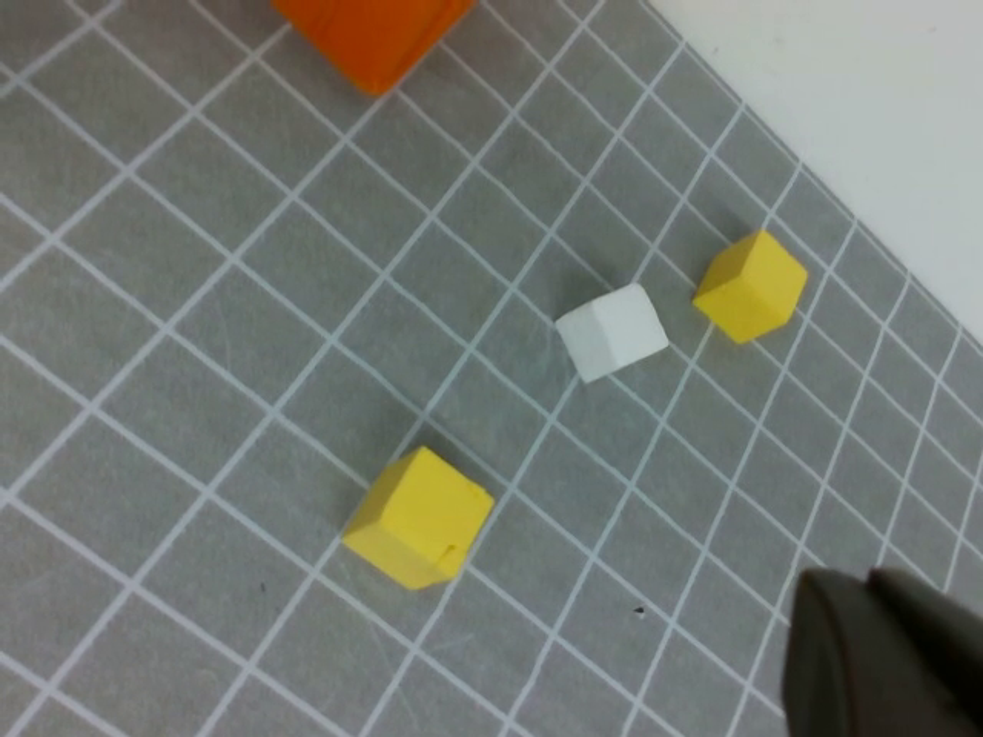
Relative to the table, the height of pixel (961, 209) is 5 cm.
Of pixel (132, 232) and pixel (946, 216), pixel (946, 216) is higher.
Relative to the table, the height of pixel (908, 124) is 6 cm.
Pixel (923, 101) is 7 cm above the table.
